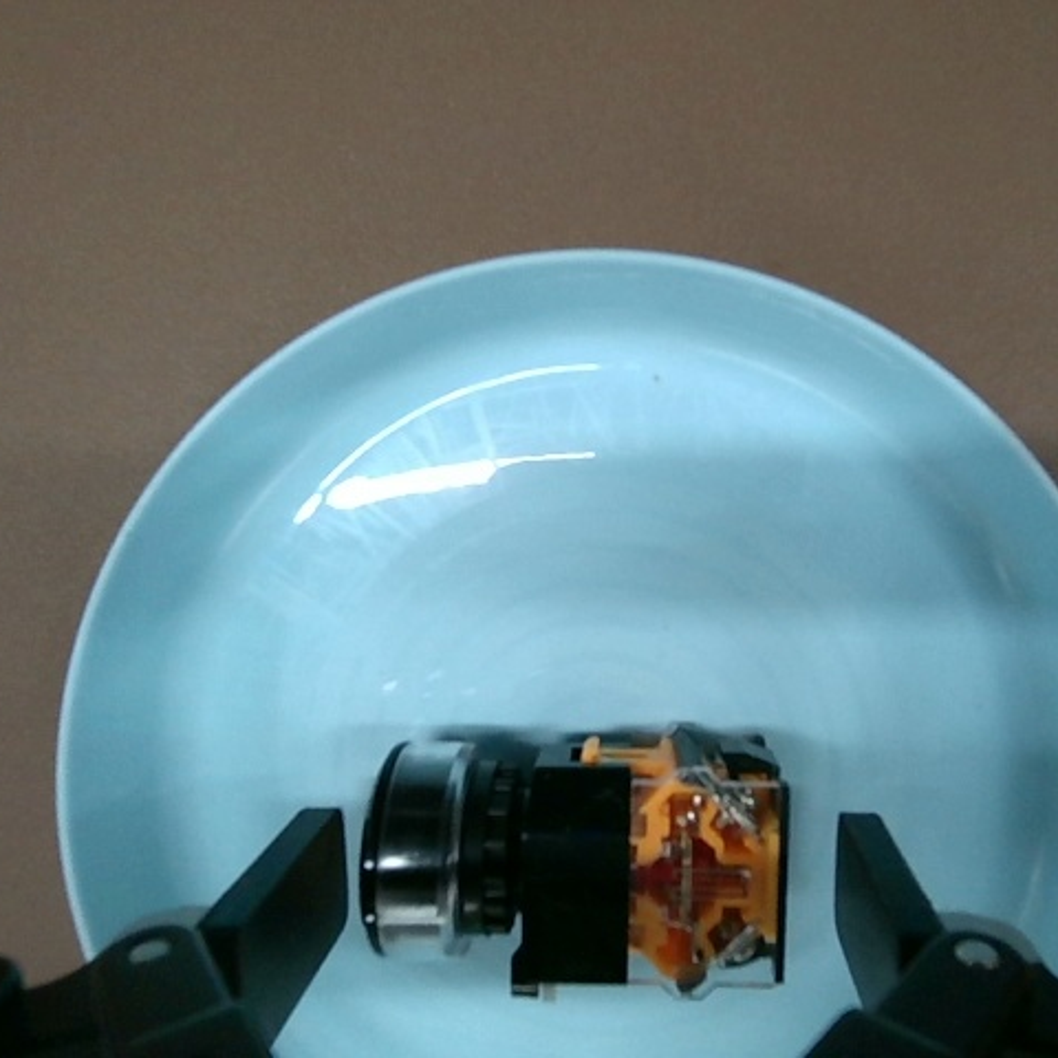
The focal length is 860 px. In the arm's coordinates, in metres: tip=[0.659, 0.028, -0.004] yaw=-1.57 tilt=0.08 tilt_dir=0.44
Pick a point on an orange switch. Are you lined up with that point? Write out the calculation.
Orange switch: pixel (587, 862)
Going straight down, the gripper lands at: (590, 861)
Offset right in the image ≈ 0.003 m
Offset up in the image ≈ 0.012 m
Image right, in the arm's axes = (cos(yaw), sin(yaw)) = (cos(-1.57), sin(-1.57)) = (0.001, -1.000)
Image up, in the arm's axes = (-sin(yaw), cos(yaw)) = (1.000, 0.001)
Move = offset right × image right + offset up × image up = 0.003 × (0.001, -1.000) + 0.012 × (1.000, 0.001) = (0.012, -0.003) m
New position = tip + move = (0.659, 0.028) + (0.012, -0.003) = (0.671, 0.025) m
Length of the move = √(0.012² + (-0.003)²) = 0.012 m
Lined up (within 0.02 m)? 0.012 < 0.02, so yes
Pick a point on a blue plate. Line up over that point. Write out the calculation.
Blue plate: pixel (591, 417)
Going straight down, the gripper lands at: (590, 861)
Offset right in the image ≈ 0.003 m
Offset up in the image ≈ 0.084 m
Image right, in the arm's axes = (cos(yaw), sin(yaw)) = (cos(-1.57), sin(-1.57)) = (0.001, -1.000)
Image up, in the arm's axes = (-sin(yaw), cos(yaw)) = (1.000, 0.001)
Move = offset right × image right + offset up × image up = 0.003 × (0.001, -1.000) + 0.084 × (1.000, 0.001) = (0.084, -0.003) m
New position = tip + move = (0.659, 0.028) + (0.084, -0.003) = (0.743, 0.025) m
Length of the move = √(0.084² + (-0.003)²) = 0.084 m
Lined up before the move (within 0.02 m)? 0.084 ≥ 0.02, so no
